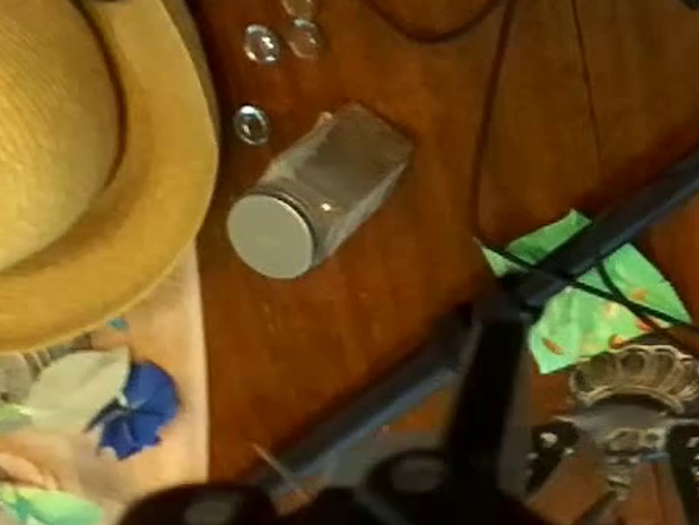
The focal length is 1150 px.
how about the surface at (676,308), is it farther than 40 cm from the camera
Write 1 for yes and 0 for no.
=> 1
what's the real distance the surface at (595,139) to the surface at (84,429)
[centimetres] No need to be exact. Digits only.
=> 39
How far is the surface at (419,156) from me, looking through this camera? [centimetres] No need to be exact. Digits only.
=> 60
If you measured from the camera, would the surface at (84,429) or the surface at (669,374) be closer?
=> surface at (669,374)
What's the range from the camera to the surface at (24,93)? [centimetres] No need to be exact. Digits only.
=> 57
